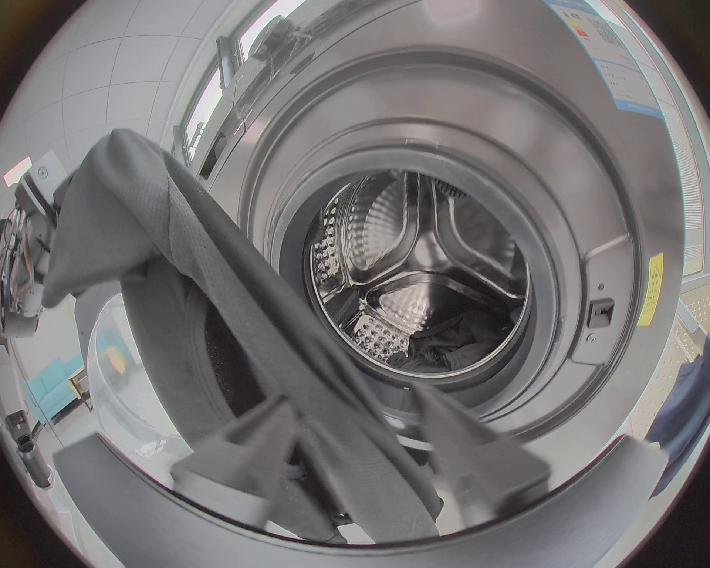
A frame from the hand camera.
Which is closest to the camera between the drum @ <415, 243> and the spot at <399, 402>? The spot at <399, 402>.
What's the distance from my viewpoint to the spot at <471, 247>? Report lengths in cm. 36.0 cm.
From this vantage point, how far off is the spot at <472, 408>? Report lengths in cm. 16.2 cm.
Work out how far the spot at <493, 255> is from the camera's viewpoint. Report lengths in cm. 34.7 cm.
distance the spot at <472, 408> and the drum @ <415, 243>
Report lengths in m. 0.330 m.
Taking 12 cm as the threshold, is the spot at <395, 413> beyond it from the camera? Yes.
